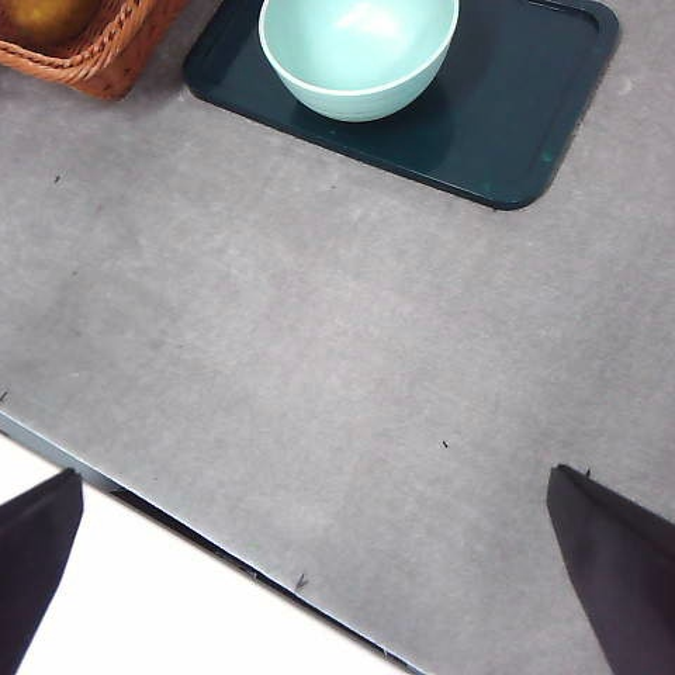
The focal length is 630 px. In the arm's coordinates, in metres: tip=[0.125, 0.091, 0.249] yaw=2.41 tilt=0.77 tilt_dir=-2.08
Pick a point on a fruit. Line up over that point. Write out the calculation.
Fruit: pixel (45, 21)
Spot straight below the gripper: (403, 553)
Error right in the image ≈ -0.230 m
Error up in the image ≈ 0.349 m
Image right, in the arm's axes = (cos(yaw), sin(yaw)) = (cos(2.41), sin(2.41)) = (-0.744, 0.668)
Image up, in the arm's axes = (-sin(yaw), cos(yaw)) = (-0.668, -0.744)
Move = error right * image right + error up * image up = -0.230 * (-0.744, 0.668) + 0.349 * (-0.668, -0.744) = (-0.062, -0.413) m
Goal = tip + move = (0.125, 0.091) + (-0.062, -0.413) = (0.063, -0.322) m
Length of the move = sqrt((-0.062)^2 + (-0.413)^2) = 0.418 m
Already lined up (within 0.02 m)? 0.418 >= 0.02, so no
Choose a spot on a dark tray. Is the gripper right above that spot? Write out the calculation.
Dark tray: pixel (487, 134)
Spot straight below the gripper: (403, 553)
Error right in the image ≈ 0.064 m
Error up in the image ≈ 0.254 m
Image right, in the arm's axes = (cos(yaw), sin(yaw)) = (cos(2.41), sin(2.41)) = (-0.744, 0.668)
Image up, in the arm's axes = (-sin(yaw), cos(yaw)) = (-0.668, -0.744)
Move = error right * image right + error up * image up = 0.064 * (-0.744, 0.668) + 0.254 * (-0.668, -0.744) = (-0.217, -0.146) m
Goal = tip + move = (0.125, 0.091) + (-0.217, -0.146) = (-0.092, -0.055) m
Length of the move = sqrt((-0.217)^2 + (-0.146)^2) = 0.262 m
Lined up (within 0.02 m)? 0.262 >= 0.02, so no
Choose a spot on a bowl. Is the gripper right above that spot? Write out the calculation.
Bowl: pixel (355, 59)
Spot straight below the gripper: (403, 553)
Error right in the image ≈ -0.018 m
Error up in the image ≈ 0.320 m
Image right, in the arm's axes = (cos(yaw), sin(yaw)) = (cos(2.41), sin(2.41)) = (-0.744, 0.668)
Image up, in the arm's axes = (-sin(yaw), cos(yaw)) = (-0.668, -0.744)
Move = error right * image right + error up * image up = -0.018 * (-0.744, 0.668) + 0.320 * (-0.668, -0.744) = (-0.200, -0.250) m
Goal = tip + move = (0.125, 0.091) + (-0.200, -0.250) = (-0.075, -0.159) m
Length of the move = sqrt((-0.200)^2 + (-0.250)^2) = 0.320 m
Lined up (within 0.02 m)? 0.320 >= 0.02, so no
